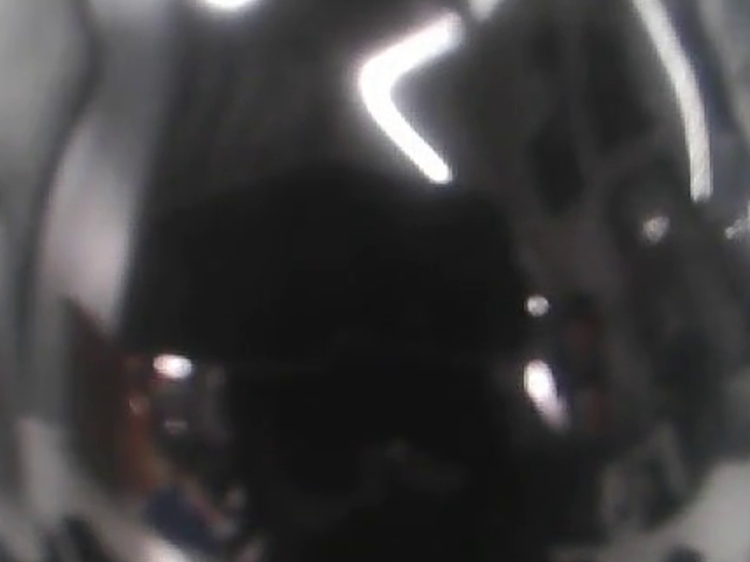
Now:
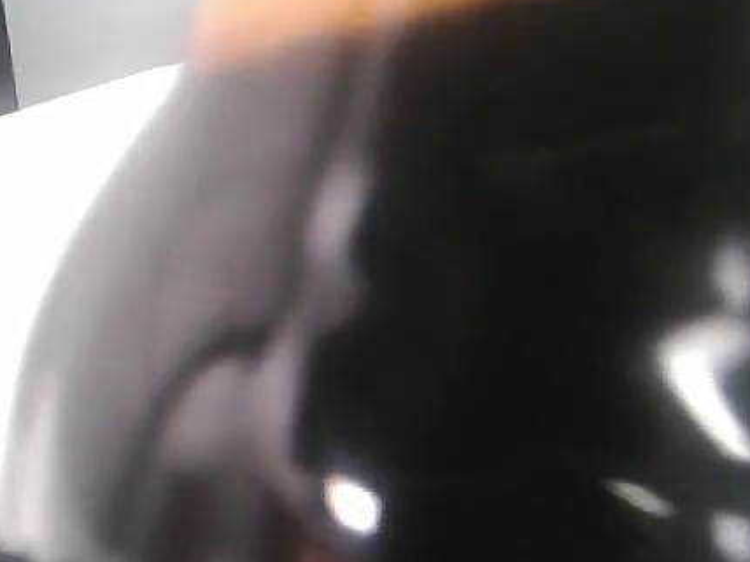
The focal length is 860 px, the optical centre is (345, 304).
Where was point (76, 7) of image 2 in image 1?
out of view
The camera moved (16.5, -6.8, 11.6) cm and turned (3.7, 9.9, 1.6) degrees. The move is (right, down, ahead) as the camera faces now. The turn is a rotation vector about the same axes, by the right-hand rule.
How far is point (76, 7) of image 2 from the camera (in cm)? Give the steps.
In image 1: out of view, so can't triangulate
Depth: about 101.1 cm
